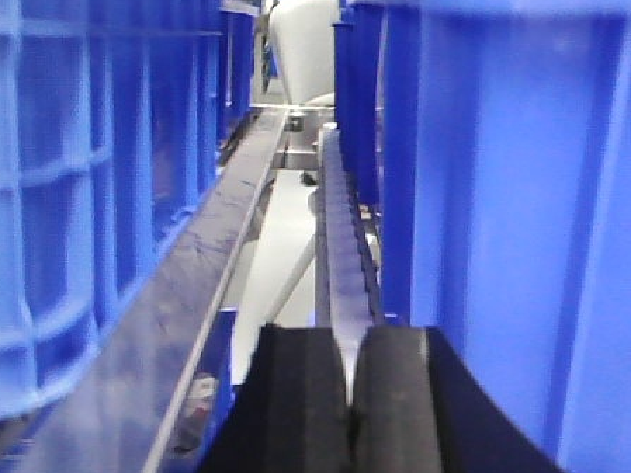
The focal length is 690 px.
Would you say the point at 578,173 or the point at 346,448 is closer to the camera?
the point at 346,448

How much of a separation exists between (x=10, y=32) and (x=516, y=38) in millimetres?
149

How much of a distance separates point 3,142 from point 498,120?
0.154m

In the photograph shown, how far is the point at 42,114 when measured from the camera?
23.9 centimetres

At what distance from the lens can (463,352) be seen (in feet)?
0.646

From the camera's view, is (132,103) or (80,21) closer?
(80,21)

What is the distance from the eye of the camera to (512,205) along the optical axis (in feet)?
0.585

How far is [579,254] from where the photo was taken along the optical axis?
7.12 inches

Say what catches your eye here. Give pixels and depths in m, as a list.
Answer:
- roller track (343, 240): 0.503 m

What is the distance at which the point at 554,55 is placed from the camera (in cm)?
16.0

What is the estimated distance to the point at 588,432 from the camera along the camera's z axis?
0.673 ft

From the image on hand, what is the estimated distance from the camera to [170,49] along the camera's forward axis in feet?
1.328

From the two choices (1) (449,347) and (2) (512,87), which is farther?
(2) (512,87)

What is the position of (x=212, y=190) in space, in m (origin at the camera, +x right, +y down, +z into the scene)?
(-0.076, -0.035, 0.526)

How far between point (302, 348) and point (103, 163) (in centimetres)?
20.9

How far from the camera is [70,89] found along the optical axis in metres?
0.254

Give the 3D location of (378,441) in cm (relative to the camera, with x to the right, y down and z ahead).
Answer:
(0.8, 2.5, 8.6)

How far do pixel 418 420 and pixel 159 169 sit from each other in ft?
1.109
